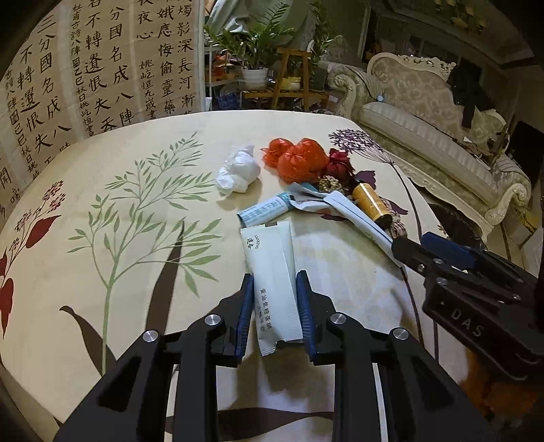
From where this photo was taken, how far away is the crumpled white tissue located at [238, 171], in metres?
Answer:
Around 0.195 metres
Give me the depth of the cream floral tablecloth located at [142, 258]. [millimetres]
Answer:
Around 151 millimetres
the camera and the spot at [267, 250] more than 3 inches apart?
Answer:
Yes
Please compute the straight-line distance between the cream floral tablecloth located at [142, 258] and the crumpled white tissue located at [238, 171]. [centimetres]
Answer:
Around 12.0 centimetres
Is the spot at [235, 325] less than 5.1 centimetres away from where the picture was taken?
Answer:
No
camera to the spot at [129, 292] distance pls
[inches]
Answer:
Around 5.1 inches
